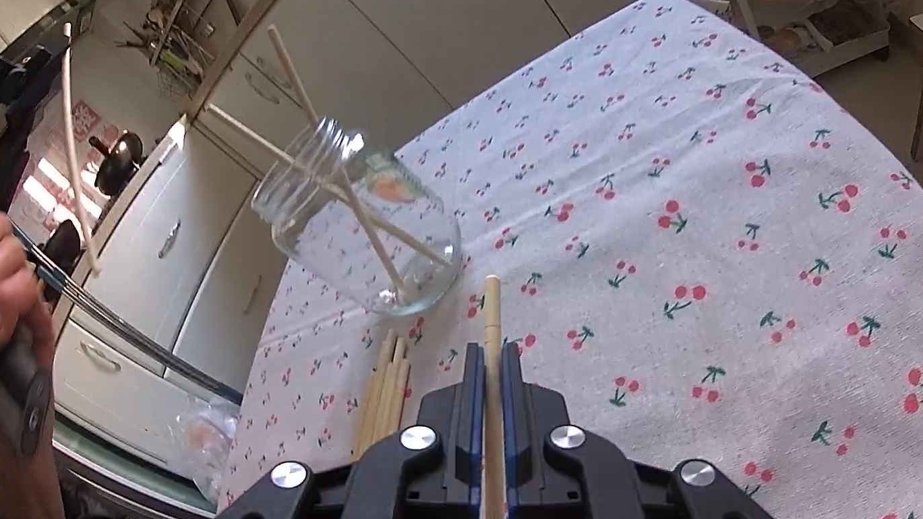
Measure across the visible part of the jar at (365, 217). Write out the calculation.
Physical span ~ 8.2 cm
Endpoints: (323, 280), (403, 163)
Span in pixels = sqrt((403 - 323)**2 + (280 - 163)**2) = 142 px
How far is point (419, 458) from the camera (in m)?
0.075
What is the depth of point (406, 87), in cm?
103.4
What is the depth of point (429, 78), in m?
1.007
